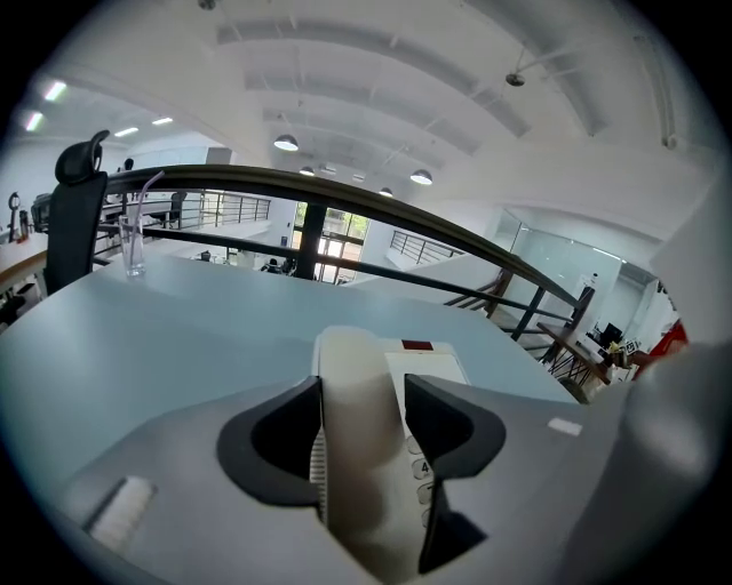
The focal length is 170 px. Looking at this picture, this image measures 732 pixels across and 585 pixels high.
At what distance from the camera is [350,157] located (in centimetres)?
514.0

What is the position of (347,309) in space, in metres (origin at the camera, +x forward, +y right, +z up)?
(0.370, -0.039, -0.040)

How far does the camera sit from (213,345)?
0.584 feet

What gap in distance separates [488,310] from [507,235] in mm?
2652

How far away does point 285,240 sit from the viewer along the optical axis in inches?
286.61

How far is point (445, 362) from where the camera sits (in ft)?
0.560

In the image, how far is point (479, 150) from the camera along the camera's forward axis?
120.87 inches

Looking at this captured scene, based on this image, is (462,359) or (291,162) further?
(291,162)

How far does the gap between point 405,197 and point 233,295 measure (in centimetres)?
715.6

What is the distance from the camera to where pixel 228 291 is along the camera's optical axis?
29.5cm

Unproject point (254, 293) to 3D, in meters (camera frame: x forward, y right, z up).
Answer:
(0.321, -0.228, -0.005)

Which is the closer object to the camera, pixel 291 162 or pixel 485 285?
pixel 485 285

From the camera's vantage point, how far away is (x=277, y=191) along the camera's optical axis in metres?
0.420

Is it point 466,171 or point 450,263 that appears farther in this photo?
point 466,171

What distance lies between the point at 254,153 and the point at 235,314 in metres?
6.277

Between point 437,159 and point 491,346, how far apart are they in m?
5.833

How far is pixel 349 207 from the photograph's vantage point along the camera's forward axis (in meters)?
0.477

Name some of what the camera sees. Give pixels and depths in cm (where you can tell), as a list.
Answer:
- dark railing (458,234): 56.0 cm
- handset (353,366)
